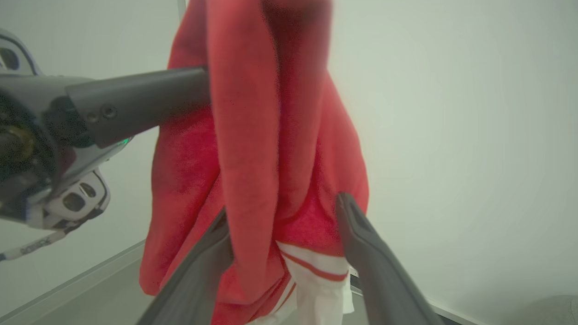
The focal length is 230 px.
Comparing how far the point at [403, 234] and the point at [506, 21] are from the camera, the farther is the point at [403, 234].
In this image, the depth of the point at [61, 172] is roughly 11.2 centimetres.
The estimated distance from the point at [398, 84] to the point at [506, 21] is 19.0 centimetres.
The 3D distance between the point at [61, 172] and the point at [116, 40] comes to 70.3 centimetres.
Between the point at [403, 234] and the point at [51, 292], the distance is 96.0 centimetres.
The scene depth at the point at [116, 40] is 61.9 centimetres.
